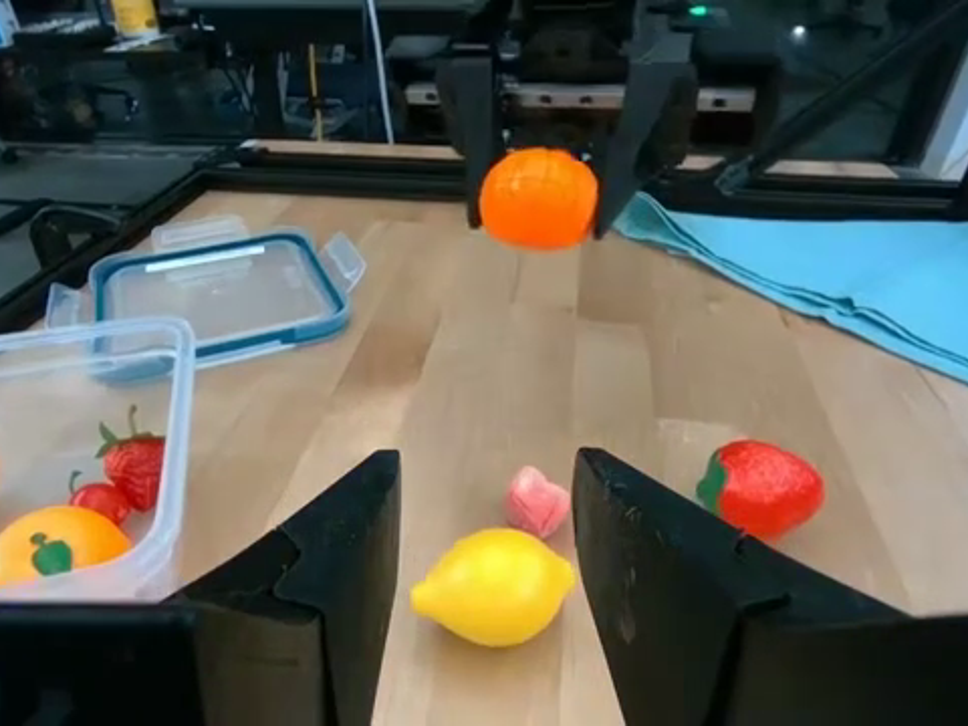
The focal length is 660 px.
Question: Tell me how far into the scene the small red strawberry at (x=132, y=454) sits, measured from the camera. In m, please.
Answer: 0.310 m

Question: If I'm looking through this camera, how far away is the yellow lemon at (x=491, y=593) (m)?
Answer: 0.237 m

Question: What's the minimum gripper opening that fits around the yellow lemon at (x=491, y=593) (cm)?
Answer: 4.6 cm

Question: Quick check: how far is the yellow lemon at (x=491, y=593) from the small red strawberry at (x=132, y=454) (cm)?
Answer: 18.5 cm

